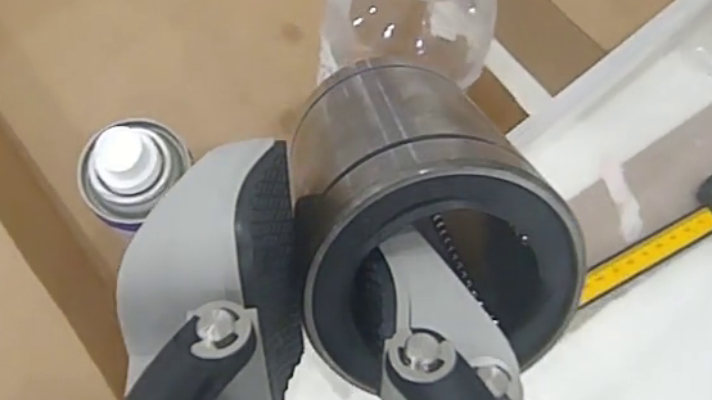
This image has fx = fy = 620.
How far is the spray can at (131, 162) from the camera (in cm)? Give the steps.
Physical span ≈ 4.2 cm
Endpoints: (91, 211), (162, 126)
Apparent span = sqrt((162 - 91)^2 + (211 - 126)^2) = 111 px
Depth = focal length * physical span / apparent span = 620 * 4.2 / 111 = 23.5 cm
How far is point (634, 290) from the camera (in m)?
0.330
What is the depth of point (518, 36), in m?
0.351
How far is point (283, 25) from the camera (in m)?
0.368
